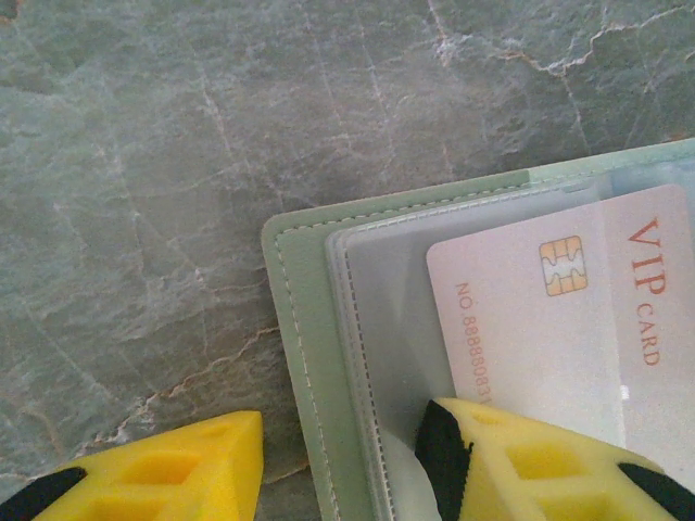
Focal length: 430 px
For the fingers to point straight at the open green wallet at (299,326), how much horizontal and vertical travel is needed? Use a full sentence.
Aiming the tool tip at the open green wallet at (299,326) without moving forward requires 0.010 meters left and 0.020 meters up.
How far ahead of the fingertips, along the approach axis, is the open green wallet at (299,326)? Use a full sentence.
Along the tool axis, the open green wallet at (299,326) sits beyond the tool tip by 0.006 meters.
